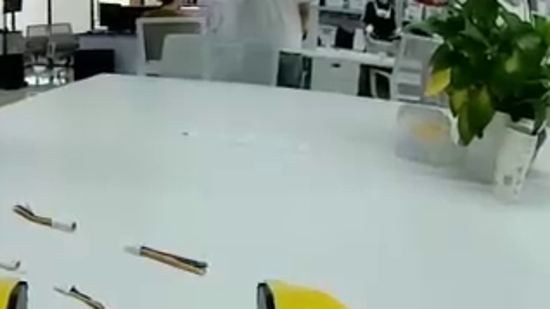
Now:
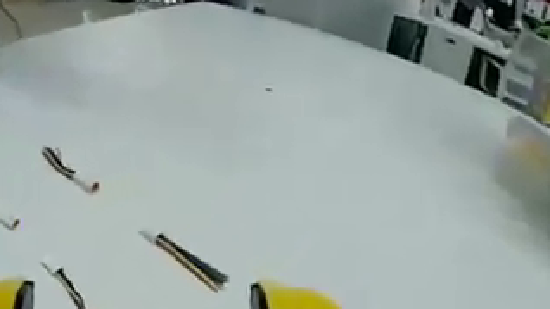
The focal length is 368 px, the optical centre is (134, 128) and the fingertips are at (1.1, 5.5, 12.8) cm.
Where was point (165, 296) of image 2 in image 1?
[164, 287]
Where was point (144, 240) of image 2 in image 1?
[130, 254]
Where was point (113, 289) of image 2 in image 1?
[123, 291]
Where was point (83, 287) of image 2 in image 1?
[96, 296]
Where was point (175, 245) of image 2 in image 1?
[157, 251]
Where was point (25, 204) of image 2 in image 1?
[17, 249]
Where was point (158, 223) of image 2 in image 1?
[135, 239]
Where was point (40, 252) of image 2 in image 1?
[49, 280]
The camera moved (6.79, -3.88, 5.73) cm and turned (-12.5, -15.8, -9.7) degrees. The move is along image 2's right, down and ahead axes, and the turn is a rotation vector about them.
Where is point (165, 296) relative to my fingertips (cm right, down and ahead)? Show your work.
Match in image 1: (164, 287)
Lens distortion: large, but it mostly cancels out here
With the camera's turn undone = (164, 287) rotated by (12.5, 15.8, 9.7) degrees = (244, 215)
Parallax in y = 215 - 296 = -81 px
Pixels from centre = 215 - 128 = 87 px
Depth = (focal length * move down - pixels from centre * move ahead) / parallax = (368 * (-3.88) - 87 * 5.73) / (-81) = (-1427.84 - 498.51) / (-81) = -1926.35 / (-81) = 23.8 cm
Right of the camera ≈ 2.1 cm
Down from the camera ≈ 11.8 cm
Offset = (right, down, depth) - fingertips = (2.1, 11.8, 23.8) - (1.1, 5.5, 12.8) = (1.0, 6.3, 11.0) cm
If I closed now, would that point be between the fingertips? no
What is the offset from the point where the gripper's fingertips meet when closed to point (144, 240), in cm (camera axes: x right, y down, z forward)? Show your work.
Match in image 1: (130, 254)
Lens distortion: small
With the camera's turn undone = (130, 254) rotated by (12.5, 15.8, 9.7) degrees = (217, 178)
Parallax in x = 217 - 144 = 73 px
Pixels from centre = 217 - 134 = 83 px
Depth = (focal length * move right - pixels from centre * move ahead) / parallax = (368 * 6.79 - 83 * 5.73) / 73 = (2498.72 - 475.59) / 73 = 2023.13 / 73 = 27.7 cm
Right of the camera ≈ 0.8 cm
Down from the camera ≈ 8.8 cm
Offset = (right, down, depth) - fingertips = (0.8, 8.8, 27.7) - (1.1, 5.5, 12.8) = (-0.3, 3.3, 14.9) cm
If I closed now, would that point be between the fingertips? no
